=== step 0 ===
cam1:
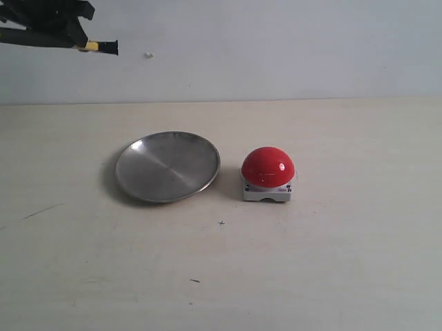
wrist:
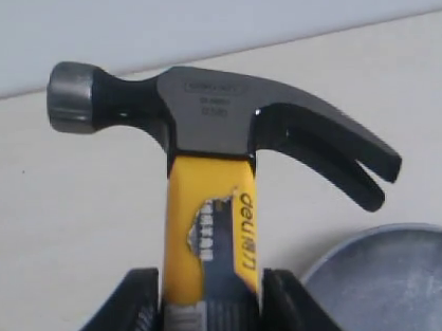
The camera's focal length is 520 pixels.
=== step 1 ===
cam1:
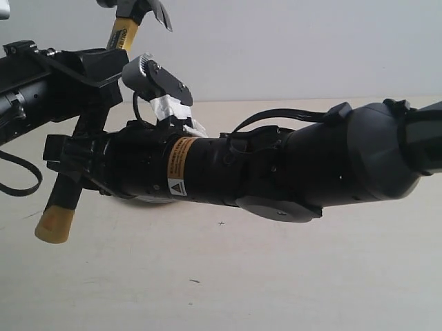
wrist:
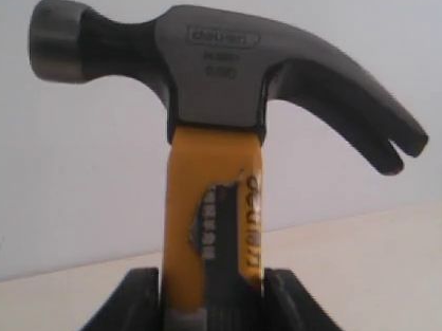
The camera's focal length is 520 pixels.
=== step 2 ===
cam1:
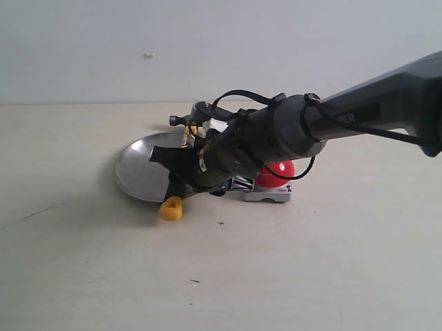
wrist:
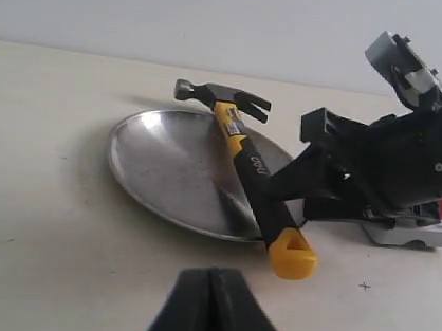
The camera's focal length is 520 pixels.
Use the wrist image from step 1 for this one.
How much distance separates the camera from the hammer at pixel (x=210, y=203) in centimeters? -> ~10.8 centimeters
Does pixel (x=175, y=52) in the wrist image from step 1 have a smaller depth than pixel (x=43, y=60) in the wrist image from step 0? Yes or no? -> yes
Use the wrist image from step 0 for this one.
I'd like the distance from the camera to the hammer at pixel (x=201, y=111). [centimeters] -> ~12.7 centimeters
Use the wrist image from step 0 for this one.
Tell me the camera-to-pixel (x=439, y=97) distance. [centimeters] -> ~41.6 centimeters
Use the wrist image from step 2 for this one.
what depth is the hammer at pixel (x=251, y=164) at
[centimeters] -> ~47.2 centimeters
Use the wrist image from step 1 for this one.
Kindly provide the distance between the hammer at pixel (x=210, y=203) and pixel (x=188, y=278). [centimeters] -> ~1.6 centimeters
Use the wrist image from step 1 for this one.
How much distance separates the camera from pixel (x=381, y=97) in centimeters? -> ~13.4 centimeters
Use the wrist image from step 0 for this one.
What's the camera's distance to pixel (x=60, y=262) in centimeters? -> ~34.4 centimeters
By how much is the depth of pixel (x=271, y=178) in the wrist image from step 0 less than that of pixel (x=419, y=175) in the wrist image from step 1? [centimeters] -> 53.9 centimeters
